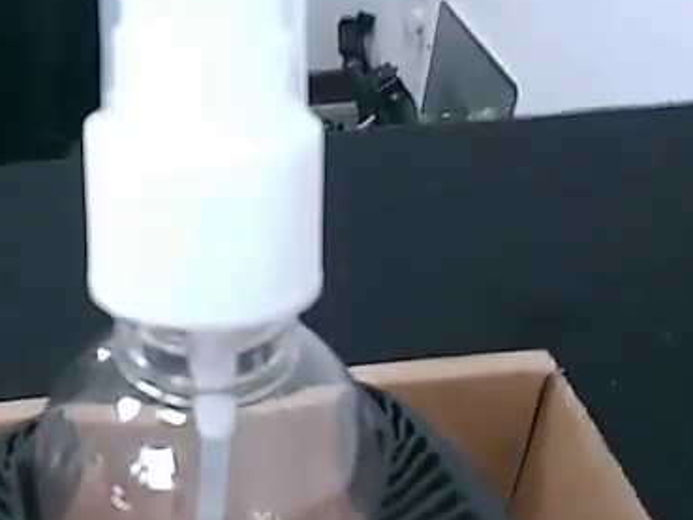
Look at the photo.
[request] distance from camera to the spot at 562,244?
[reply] Around 0.279 m.
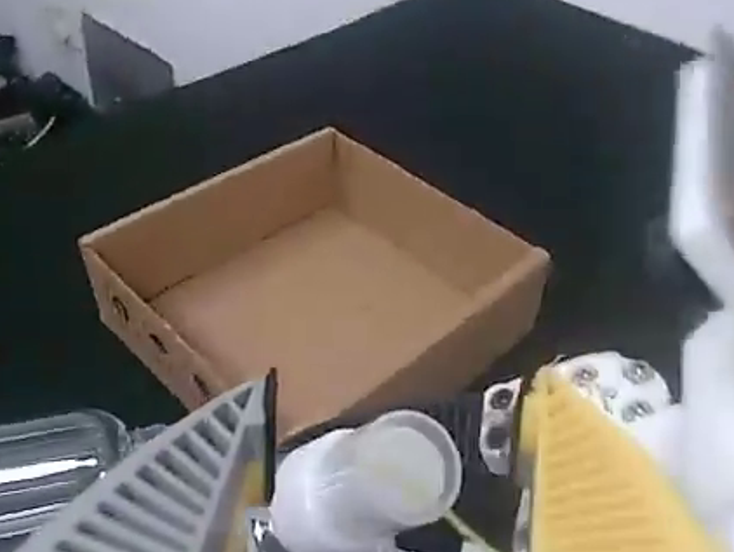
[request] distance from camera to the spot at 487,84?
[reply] Around 0.579 m.
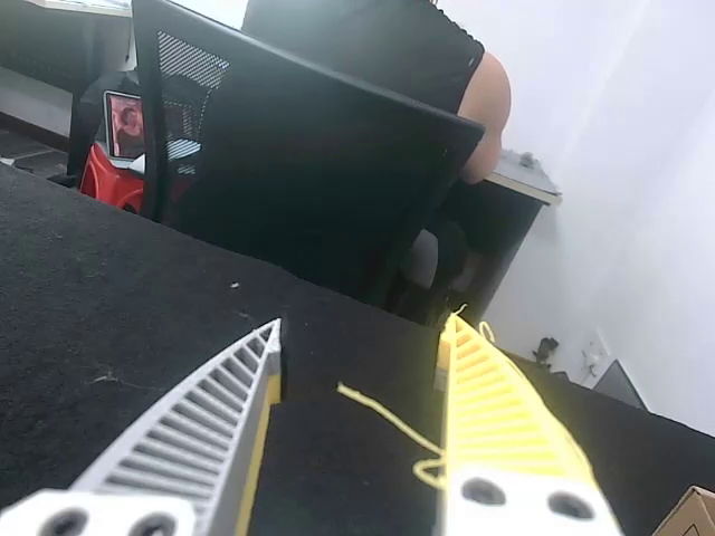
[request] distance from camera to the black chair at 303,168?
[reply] Around 0.658 m.
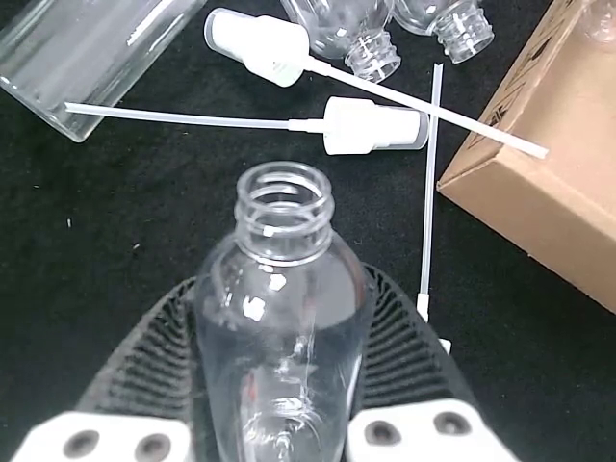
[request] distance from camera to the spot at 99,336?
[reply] Around 0.173 m.
